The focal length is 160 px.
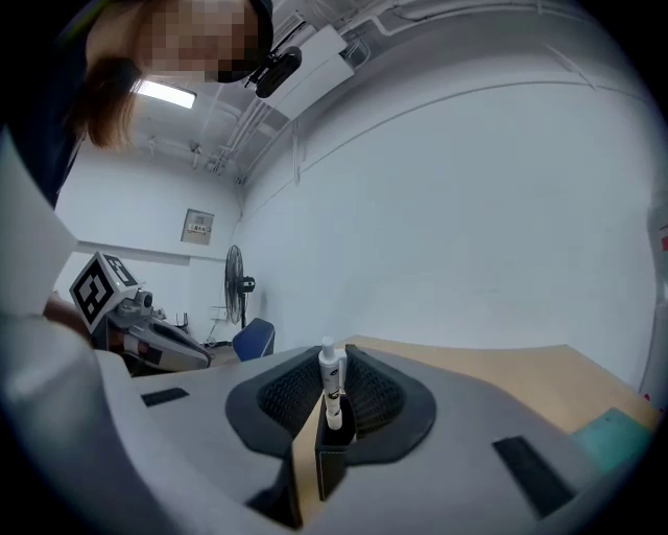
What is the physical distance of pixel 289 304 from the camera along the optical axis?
126.5cm

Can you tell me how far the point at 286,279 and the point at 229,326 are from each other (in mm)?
1852

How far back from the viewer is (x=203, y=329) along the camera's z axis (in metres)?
1.950

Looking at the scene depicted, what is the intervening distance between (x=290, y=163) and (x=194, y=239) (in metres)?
1.856

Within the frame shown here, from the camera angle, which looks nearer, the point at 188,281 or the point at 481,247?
the point at 481,247

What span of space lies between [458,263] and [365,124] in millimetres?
1142

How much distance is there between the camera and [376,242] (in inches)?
31.86

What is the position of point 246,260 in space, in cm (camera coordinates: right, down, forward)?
(-123.2, -8.6, 203.6)

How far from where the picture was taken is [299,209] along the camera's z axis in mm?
1307

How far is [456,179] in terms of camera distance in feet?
1.832

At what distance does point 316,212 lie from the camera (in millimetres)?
1148

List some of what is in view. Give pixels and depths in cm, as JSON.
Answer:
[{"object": "white marker", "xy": [331, 369], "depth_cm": 9.1}]

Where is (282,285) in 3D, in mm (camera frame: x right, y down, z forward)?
(-469, 169, 1360)

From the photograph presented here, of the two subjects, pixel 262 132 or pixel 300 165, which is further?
pixel 262 132

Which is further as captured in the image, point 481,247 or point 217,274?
point 217,274

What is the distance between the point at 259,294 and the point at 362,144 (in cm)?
172.8

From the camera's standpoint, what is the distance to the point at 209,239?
2098 millimetres

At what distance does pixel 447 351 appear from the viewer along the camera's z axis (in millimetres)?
490
